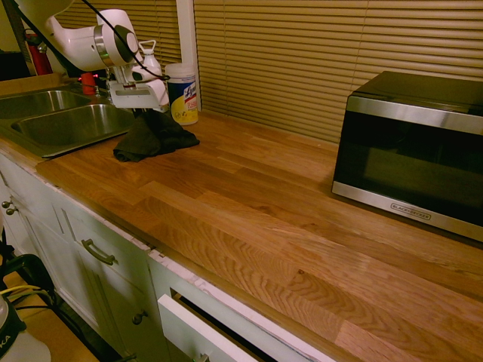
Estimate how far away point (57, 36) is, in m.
0.64
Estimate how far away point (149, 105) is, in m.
0.85
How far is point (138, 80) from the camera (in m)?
0.80
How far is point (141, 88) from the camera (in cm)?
83.5
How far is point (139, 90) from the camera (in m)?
0.84
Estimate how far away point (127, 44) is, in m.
0.71
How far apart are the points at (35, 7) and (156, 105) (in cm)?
35.1
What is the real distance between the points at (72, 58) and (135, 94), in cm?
18.6
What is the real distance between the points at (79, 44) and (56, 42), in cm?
5.4
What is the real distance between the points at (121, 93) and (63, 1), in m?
0.38
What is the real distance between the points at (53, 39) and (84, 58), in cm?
7.7
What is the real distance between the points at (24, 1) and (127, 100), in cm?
37.7
